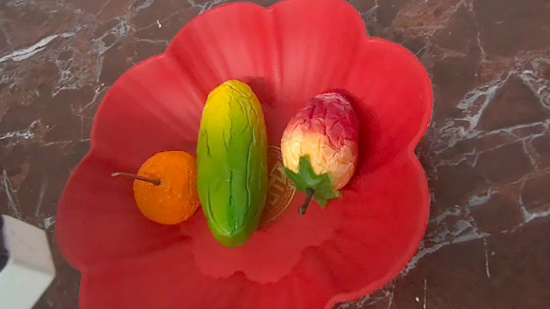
In top-left-origin pixel coordinates, is the y of the yellow fruit at pixel (x=167, y=203) minus the y of the green fruit at pixel (x=232, y=146) negative or positive?
Positive
If the image were rotated by two quarter turns, would the yellow fruit at pixel (x=167, y=203) sit on the right or left?
Right
